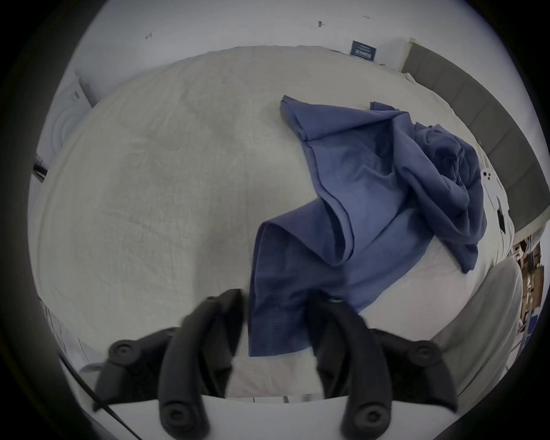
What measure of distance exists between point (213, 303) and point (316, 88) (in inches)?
13.80

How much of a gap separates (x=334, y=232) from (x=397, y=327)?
12.3 cm

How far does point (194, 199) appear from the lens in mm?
137

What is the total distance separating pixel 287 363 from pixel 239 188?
0.518 feet

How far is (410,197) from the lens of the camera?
138mm

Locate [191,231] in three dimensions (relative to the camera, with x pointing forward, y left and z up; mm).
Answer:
(126, 72, -10)

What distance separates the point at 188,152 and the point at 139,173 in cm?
7.0

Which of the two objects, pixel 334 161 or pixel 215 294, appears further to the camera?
pixel 334 161

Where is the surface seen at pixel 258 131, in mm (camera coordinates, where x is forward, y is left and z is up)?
(173, 20, 105)

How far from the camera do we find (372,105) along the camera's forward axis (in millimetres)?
191

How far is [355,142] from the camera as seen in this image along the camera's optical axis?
0.19 meters

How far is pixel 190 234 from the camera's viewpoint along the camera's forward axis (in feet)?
0.41

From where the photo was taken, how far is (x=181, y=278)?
0.11 meters

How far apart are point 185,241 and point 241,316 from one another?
7.6 centimetres

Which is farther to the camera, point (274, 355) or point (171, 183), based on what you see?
point (171, 183)

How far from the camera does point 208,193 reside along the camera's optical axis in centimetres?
14.0

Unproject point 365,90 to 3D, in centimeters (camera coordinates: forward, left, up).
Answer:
(25.3, -20.5, 29.8)

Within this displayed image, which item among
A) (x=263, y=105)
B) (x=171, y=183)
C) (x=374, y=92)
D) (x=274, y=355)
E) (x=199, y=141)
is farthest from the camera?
(x=374, y=92)

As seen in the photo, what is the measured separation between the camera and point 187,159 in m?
0.15

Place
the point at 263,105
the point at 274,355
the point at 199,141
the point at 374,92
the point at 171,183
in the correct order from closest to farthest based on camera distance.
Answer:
the point at 274,355
the point at 171,183
the point at 199,141
the point at 263,105
the point at 374,92

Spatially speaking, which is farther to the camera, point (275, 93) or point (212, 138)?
point (275, 93)

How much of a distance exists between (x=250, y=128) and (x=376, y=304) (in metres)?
0.24

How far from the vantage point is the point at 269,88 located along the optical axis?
22.0 centimetres
